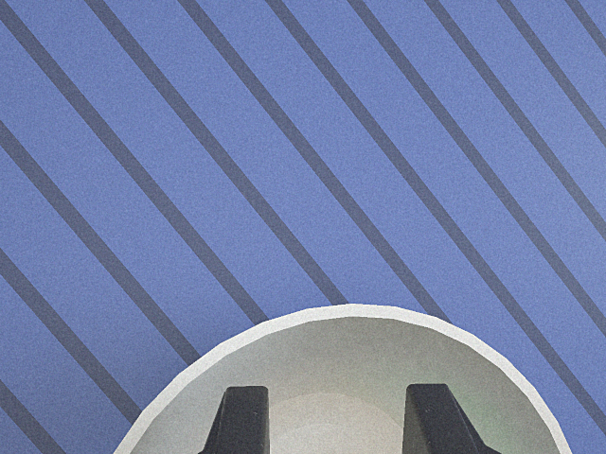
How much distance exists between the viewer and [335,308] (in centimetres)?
13.2

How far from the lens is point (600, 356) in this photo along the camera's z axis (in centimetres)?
19.1

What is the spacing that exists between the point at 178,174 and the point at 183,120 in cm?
1.7

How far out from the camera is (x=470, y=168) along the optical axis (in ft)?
0.61

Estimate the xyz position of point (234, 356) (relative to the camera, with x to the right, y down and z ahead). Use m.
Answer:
(-0.017, 0.032, 0.136)

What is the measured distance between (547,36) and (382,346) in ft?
0.41

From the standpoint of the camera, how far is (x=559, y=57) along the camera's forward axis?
0.20 m

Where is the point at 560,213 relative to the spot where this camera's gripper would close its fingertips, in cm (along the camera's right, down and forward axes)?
(8.2, -4.9, 6.8)

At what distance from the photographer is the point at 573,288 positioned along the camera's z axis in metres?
0.19

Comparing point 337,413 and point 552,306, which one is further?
point 552,306

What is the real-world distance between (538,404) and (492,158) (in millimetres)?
83

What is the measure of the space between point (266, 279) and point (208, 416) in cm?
4.3

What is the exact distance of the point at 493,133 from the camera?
0.19 metres

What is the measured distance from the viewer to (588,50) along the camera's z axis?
0.20 metres

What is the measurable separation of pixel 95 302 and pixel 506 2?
0.17 m

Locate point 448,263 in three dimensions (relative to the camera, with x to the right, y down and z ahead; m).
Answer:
(0.048, 0.012, 0.182)

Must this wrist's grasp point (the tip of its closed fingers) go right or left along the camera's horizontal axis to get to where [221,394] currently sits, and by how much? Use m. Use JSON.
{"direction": "left", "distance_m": 0.030}

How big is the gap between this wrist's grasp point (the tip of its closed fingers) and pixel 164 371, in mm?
62

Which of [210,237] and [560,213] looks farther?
[560,213]

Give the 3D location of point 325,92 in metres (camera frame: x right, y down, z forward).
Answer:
(0.007, -0.043, 0.177)

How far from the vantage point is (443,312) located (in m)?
0.18

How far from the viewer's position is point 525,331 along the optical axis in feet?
0.61

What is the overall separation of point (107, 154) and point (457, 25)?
0.404ft

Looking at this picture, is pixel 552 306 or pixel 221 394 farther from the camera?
pixel 552 306
